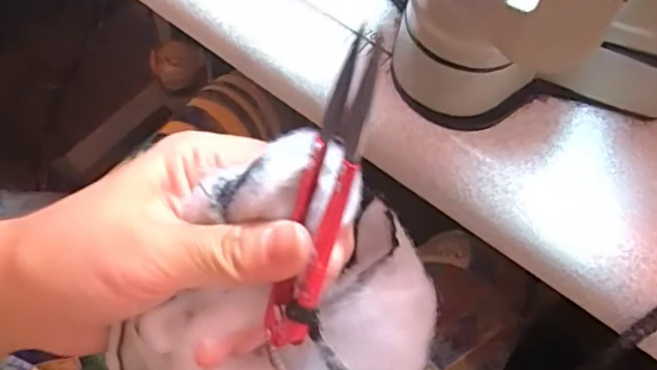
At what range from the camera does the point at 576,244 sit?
278 millimetres

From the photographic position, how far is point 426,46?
10.43 inches

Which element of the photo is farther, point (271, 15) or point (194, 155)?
point (271, 15)

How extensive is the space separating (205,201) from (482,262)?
1.035 ft

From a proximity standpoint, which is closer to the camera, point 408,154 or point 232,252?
point 232,252

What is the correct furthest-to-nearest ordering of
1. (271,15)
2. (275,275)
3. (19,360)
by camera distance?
(19,360)
(271,15)
(275,275)

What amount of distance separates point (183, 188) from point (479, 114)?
16.6cm

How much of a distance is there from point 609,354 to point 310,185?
0.739 metres

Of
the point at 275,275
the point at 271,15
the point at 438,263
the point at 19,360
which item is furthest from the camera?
the point at 438,263

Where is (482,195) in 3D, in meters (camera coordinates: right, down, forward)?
(0.078, 0.005, 0.292)

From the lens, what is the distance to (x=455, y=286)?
0.430 m

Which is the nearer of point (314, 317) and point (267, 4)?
point (314, 317)

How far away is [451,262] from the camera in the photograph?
450 millimetres

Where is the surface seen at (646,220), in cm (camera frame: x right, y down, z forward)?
(15.3, 1.7, 27.8)

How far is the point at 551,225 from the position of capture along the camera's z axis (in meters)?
0.281

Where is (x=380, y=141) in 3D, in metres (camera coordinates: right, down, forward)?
(0.028, -0.023, 0.311)

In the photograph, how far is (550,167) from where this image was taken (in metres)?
0.289

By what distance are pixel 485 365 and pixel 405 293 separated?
24.0 centimetres

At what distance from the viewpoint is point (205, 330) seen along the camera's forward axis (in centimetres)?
18.8

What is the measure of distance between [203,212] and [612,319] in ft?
0.698

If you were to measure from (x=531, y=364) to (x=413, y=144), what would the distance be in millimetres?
627

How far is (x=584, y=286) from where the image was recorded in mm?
283

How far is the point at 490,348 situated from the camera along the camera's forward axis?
420 mm
